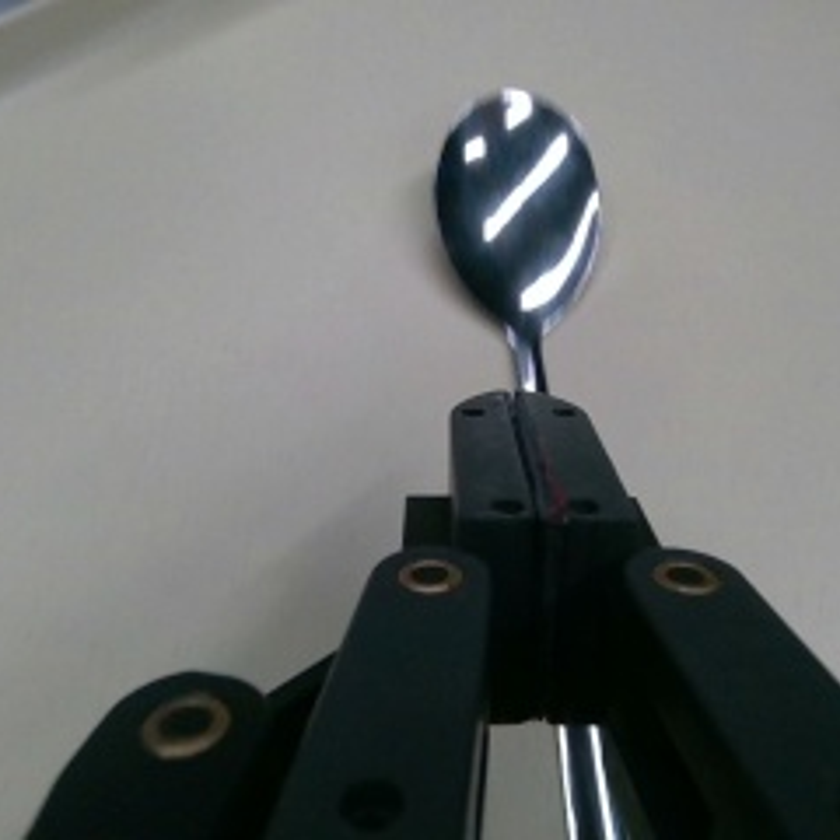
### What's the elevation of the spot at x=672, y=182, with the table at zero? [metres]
0.000 meters

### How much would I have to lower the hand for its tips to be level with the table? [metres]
0.027 meters

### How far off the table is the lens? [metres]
0.129 meters

